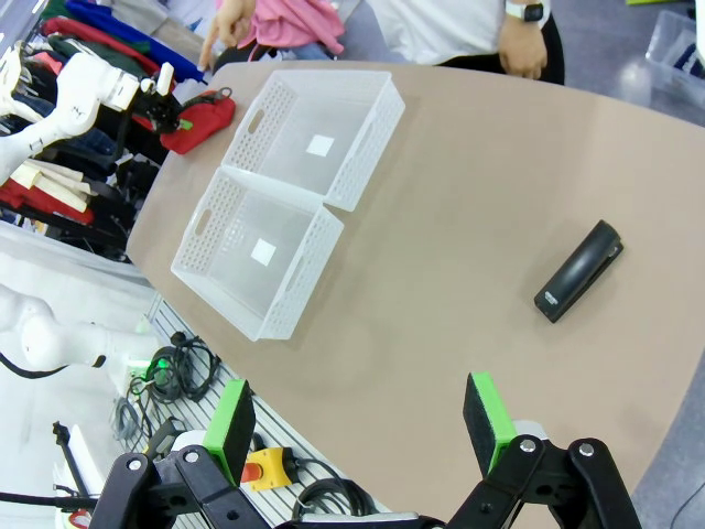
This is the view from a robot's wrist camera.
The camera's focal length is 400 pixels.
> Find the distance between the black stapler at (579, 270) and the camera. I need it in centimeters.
About 35.6 centimeters from the camera.
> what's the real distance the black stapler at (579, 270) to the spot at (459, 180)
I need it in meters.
Around 0.211 meters.
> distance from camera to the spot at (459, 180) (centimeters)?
It's about 50.7 centimeters away.
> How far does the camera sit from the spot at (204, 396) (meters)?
About 0.863 meters from the camera.
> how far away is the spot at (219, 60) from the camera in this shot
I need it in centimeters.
Its depth is about 212.6 centimeters.
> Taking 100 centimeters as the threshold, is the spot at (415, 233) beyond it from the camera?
no
